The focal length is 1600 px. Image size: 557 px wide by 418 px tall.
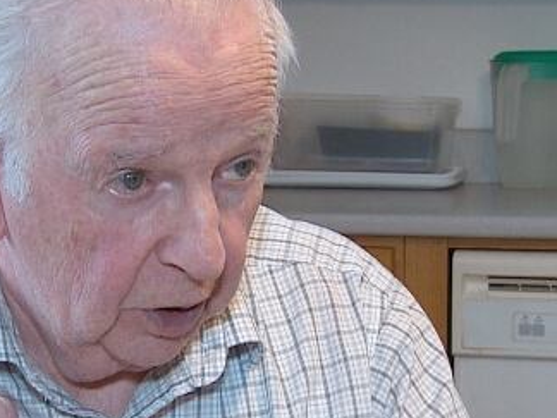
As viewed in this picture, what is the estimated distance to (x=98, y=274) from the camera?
1133 mm

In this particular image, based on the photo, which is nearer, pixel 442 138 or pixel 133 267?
pixel 133 267

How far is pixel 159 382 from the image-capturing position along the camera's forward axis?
126 cm

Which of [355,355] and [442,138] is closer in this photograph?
[355,355]

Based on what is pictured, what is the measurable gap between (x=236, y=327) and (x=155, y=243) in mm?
196

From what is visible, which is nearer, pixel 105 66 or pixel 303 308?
pixel 105 66

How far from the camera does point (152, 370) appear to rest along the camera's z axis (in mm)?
1269

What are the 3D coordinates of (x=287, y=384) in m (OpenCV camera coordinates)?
(0.01, 0.14, 1.31)

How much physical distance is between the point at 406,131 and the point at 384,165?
80 millimetres

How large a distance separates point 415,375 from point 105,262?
1.10 ft

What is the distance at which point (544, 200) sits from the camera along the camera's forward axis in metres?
2.93

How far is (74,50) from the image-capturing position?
1072mm

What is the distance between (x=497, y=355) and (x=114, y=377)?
58.0 inches

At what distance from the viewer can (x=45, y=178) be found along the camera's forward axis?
1119 millimetres

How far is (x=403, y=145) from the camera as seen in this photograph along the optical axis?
3085 mm

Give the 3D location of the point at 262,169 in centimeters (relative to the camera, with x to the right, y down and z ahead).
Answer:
(-1, -3, 114)

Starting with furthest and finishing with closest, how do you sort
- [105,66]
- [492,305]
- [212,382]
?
1. [492,305]
2. [212,382]
3. [105,66]

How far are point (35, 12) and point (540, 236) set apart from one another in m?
1.67

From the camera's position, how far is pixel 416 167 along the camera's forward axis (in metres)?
3.07

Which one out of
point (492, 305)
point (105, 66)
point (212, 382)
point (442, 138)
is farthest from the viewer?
point (442, 138)

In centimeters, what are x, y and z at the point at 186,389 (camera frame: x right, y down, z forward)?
(-7, 14, 125)

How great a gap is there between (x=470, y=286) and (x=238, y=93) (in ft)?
5.38

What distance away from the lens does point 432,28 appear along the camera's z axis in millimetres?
3318
